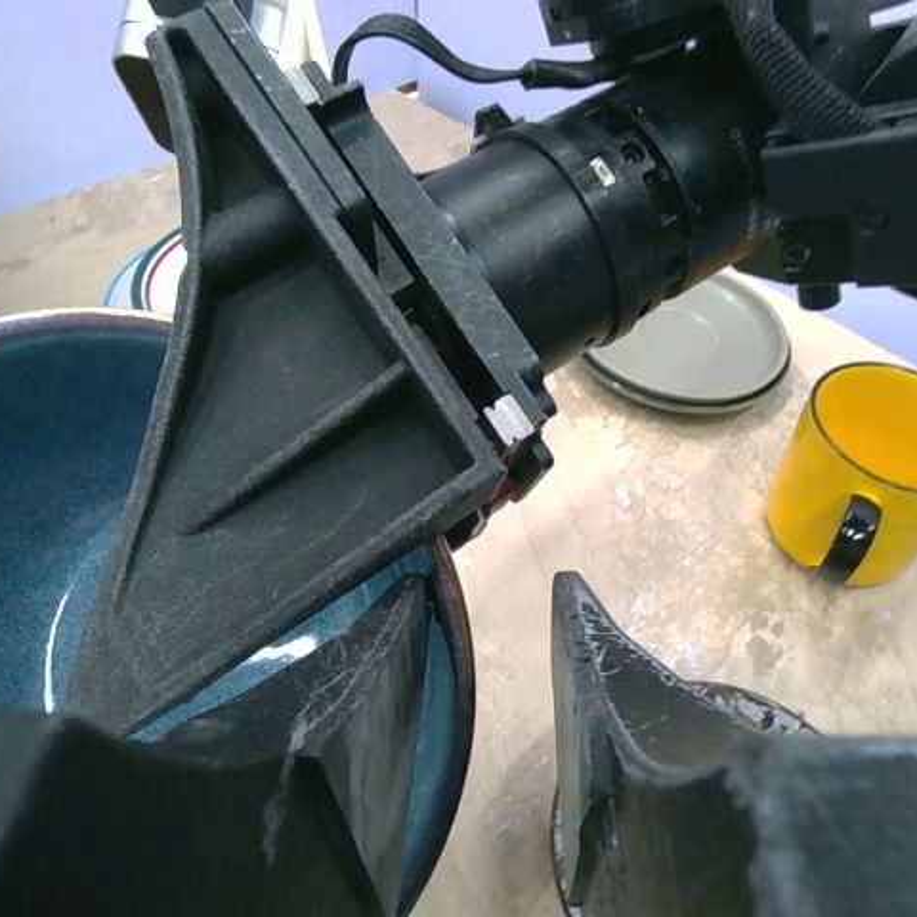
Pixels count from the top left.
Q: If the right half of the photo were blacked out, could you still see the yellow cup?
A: No
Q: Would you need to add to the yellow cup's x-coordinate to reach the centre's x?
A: No
